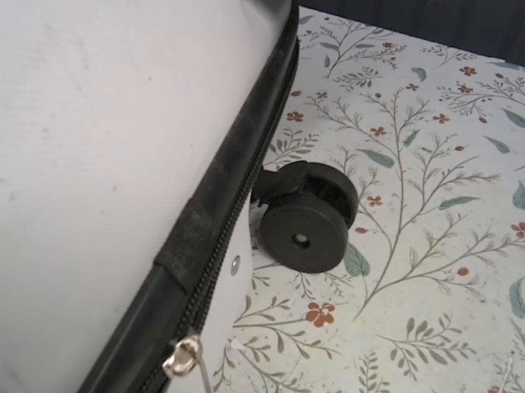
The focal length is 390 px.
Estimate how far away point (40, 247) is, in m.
0.075
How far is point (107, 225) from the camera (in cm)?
8.9
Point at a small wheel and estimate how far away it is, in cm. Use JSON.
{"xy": [303, 228], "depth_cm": 24.6}
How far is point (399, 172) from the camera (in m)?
0.330
